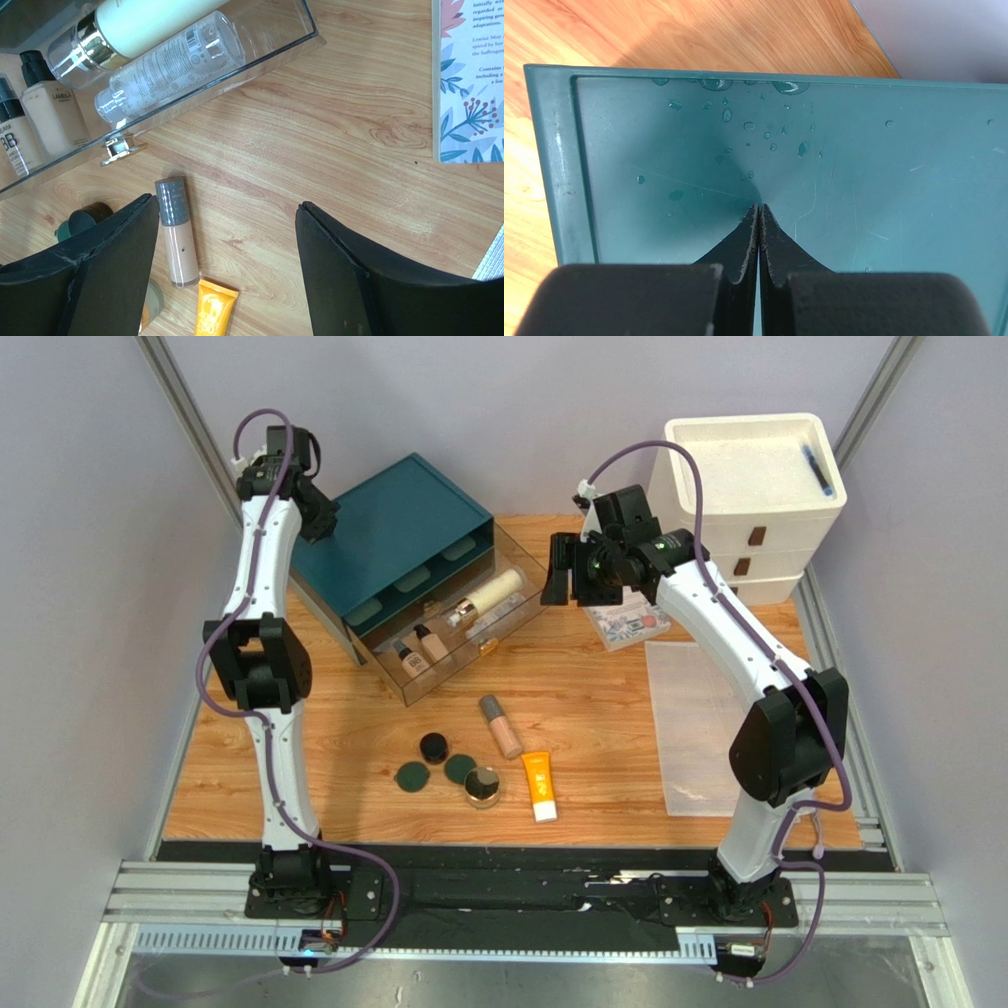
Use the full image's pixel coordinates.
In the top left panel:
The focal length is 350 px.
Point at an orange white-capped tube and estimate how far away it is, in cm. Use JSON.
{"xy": [214, 321], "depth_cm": 37.9}
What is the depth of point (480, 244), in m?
0.29
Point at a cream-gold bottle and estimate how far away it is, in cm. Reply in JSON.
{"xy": [161, 13], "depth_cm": 24.3}
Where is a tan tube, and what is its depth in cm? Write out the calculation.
Position in the image: (177, 232)
Opposite edges: (169, 178), (186, 285)
Size in pixels = sqrt((186 - 169)^2 + (285 - 178)^2) = 108 px
True size ≈ 11.6 cm
Depth = focal length * true size / size in pixels = 350 * 11.6 / 108 = 37.6 cm
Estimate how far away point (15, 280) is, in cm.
6.0
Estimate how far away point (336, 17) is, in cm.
29.6
